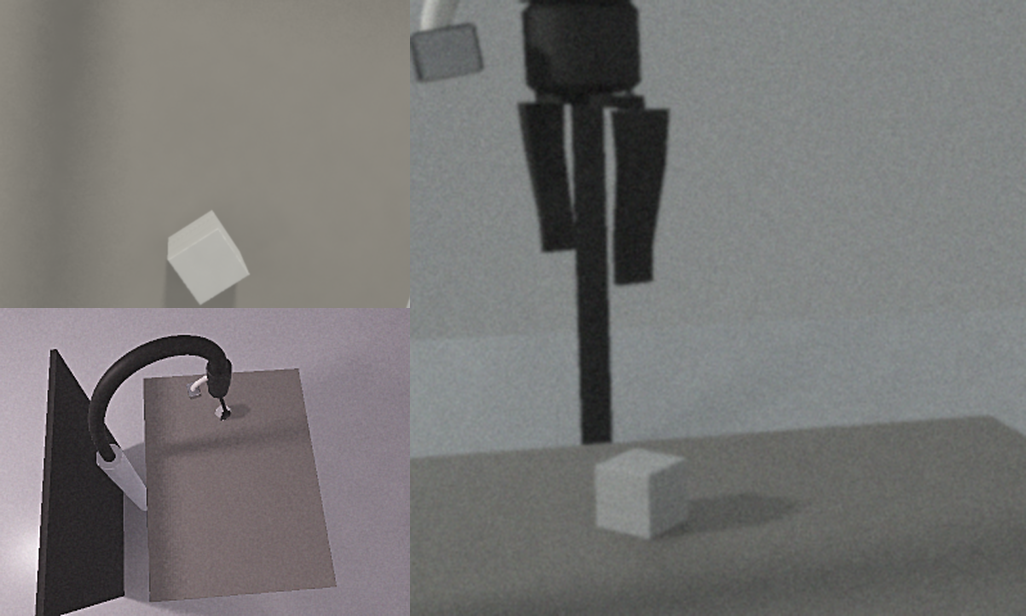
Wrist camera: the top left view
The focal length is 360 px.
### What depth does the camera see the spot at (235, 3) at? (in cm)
23.6cm

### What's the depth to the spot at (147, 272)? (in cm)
25.8cm

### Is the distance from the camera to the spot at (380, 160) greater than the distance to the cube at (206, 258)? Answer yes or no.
yes

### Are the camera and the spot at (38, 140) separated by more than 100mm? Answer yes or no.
yes

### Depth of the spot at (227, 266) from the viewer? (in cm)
22.4cm

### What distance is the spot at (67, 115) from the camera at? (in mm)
237mm

